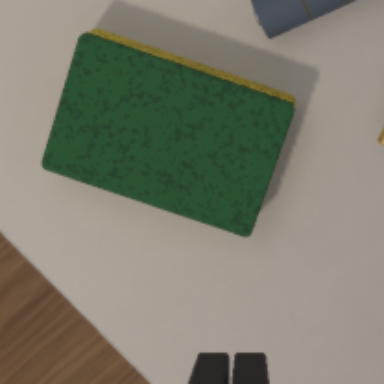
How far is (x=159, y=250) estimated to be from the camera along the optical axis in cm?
46.3

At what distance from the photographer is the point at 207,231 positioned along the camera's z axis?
458mm

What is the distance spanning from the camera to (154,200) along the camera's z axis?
429 mm

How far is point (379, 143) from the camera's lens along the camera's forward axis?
0.431 meters

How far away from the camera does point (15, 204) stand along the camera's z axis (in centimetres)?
46.6

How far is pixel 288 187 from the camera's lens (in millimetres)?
448
